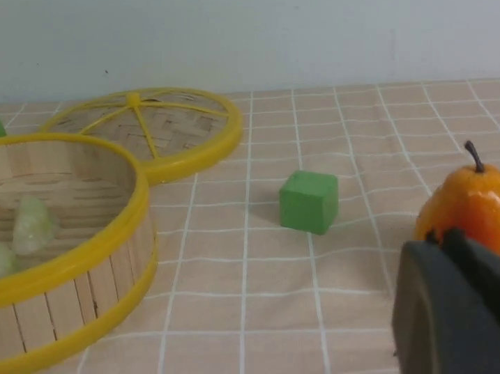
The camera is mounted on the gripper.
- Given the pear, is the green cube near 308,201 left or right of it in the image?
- left
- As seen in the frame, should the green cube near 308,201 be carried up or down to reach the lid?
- up
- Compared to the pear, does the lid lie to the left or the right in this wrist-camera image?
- left
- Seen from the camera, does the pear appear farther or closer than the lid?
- closer
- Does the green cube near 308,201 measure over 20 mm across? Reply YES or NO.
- YES
